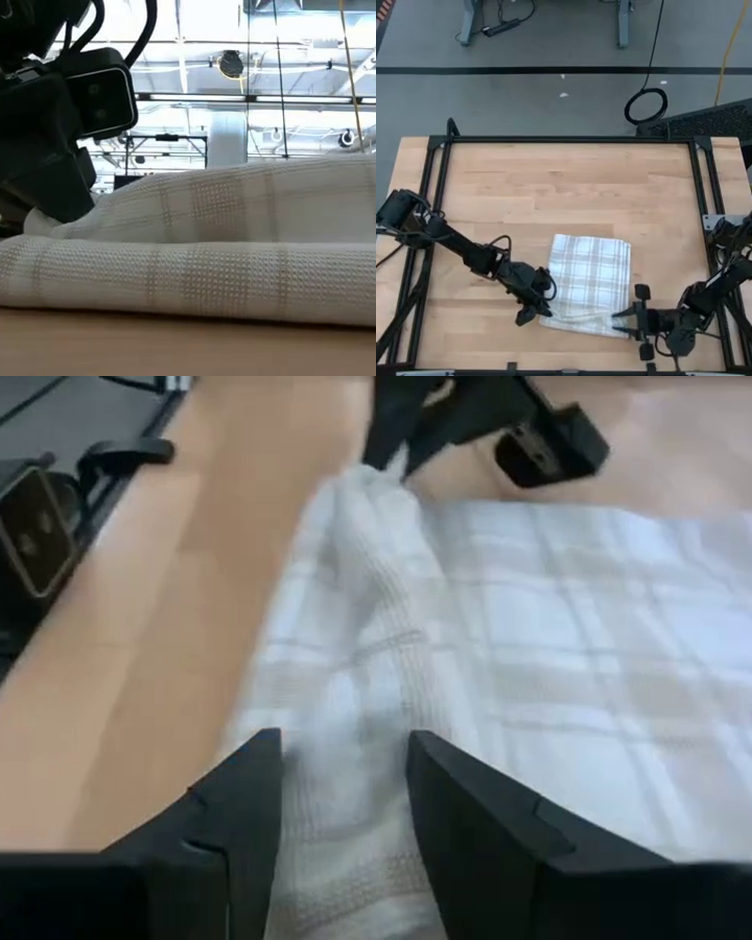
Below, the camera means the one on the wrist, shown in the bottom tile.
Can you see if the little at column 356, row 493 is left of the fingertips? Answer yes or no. no
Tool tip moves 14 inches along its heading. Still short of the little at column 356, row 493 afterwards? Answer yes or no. no
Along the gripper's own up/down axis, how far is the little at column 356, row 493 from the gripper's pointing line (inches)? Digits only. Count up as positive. 1.8
